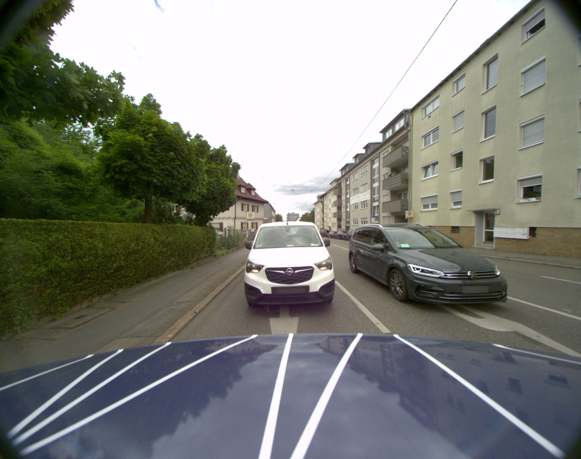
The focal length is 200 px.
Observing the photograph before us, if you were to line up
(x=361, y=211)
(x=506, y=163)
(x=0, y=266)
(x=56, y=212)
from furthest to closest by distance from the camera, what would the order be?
(x=361, y=211) → (x=506, y=163) → (x=56, y=212) → (x=0, y=266)

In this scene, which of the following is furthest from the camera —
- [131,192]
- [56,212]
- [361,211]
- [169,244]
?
[361,211]

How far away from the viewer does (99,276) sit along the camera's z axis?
405cm

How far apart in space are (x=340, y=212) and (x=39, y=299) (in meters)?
49.9

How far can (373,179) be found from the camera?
30.2m

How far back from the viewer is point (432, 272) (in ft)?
12.1

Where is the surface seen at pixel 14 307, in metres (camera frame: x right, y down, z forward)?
(-3.79, 1.03, 2.79)

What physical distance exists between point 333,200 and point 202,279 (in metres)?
51.2

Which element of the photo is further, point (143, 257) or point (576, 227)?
point (576, 227)

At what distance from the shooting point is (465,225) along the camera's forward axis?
14.7m

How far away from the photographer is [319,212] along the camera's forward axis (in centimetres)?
7716

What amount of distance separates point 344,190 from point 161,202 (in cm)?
4193

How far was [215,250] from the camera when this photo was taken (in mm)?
11018

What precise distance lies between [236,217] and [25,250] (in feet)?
88.1

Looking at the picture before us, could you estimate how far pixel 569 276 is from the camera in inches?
273

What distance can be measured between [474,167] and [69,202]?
2366 centimetres

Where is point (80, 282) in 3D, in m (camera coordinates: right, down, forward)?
(-3.81, 0.92, 3.68)

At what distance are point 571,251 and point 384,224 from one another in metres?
17.8

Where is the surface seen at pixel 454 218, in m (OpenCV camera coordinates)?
(12.48, -1.04, 15.68)

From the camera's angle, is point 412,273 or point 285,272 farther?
point 412,273

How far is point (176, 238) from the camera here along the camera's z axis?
6.81m

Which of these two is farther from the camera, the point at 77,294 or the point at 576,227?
the point at 576,227

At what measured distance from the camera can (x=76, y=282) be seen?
11.8 ft
